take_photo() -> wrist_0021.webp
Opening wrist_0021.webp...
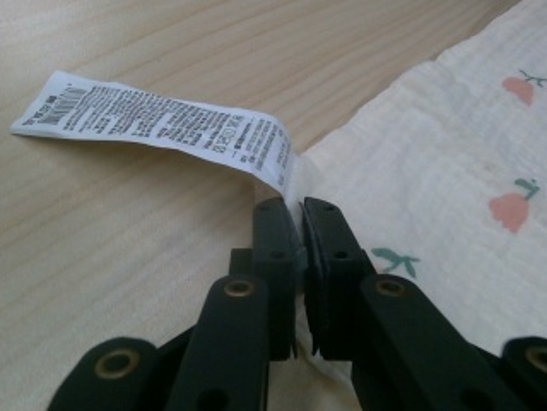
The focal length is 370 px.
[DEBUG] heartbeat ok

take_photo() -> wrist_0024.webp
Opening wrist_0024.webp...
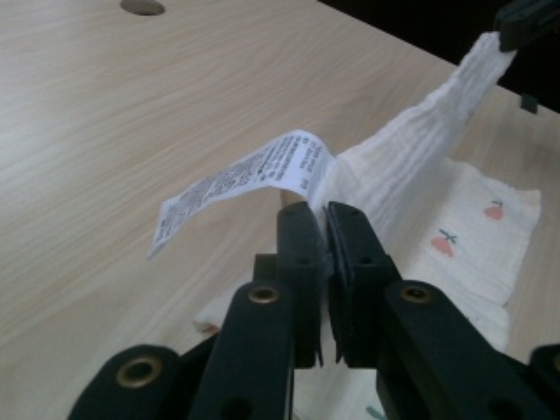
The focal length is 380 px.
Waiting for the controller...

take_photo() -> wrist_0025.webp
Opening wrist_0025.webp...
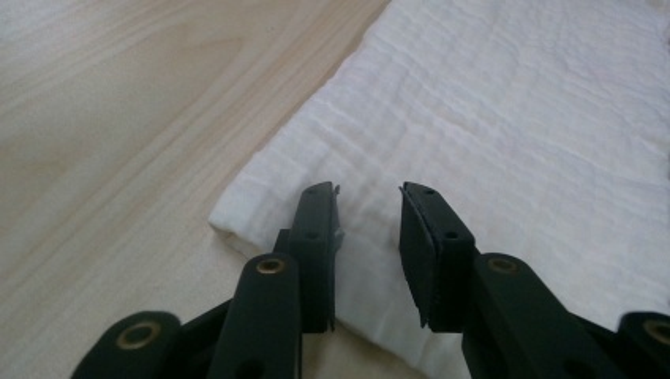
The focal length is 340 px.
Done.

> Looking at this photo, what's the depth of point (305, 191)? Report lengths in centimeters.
It's about 9.6 centimeters away.
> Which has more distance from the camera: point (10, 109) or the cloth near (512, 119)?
That would be the cloth near (512, 119).
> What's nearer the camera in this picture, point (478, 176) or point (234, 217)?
It's point (234, 217).
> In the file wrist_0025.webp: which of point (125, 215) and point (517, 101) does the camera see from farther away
Point (517, 101) sits farther back.
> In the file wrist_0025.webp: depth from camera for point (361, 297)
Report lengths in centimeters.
It's 10.0 centimeters away.
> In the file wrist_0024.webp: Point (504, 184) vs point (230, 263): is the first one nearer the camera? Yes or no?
no
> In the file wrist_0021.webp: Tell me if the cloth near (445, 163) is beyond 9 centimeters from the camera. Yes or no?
yes
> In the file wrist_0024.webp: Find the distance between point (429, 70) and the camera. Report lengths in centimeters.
It's 47.9 centimeters away.
